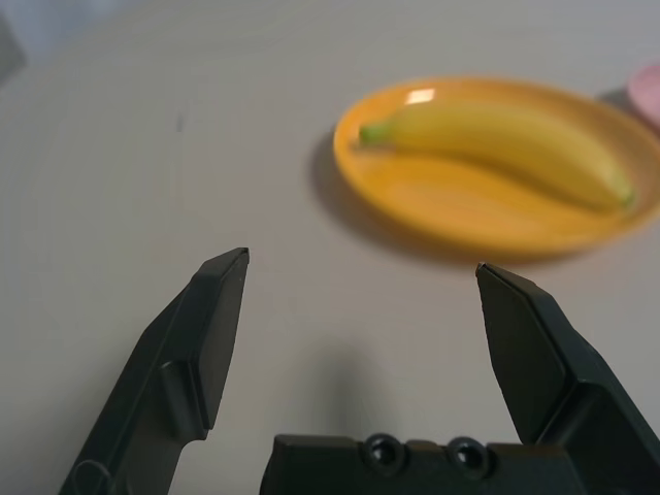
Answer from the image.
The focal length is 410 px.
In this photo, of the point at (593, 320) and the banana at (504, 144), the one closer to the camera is the point at (593, 320).
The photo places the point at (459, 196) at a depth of 245 millimetres.
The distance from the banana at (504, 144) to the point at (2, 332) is 298 millimetres.
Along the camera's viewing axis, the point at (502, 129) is 267 millimetres out.
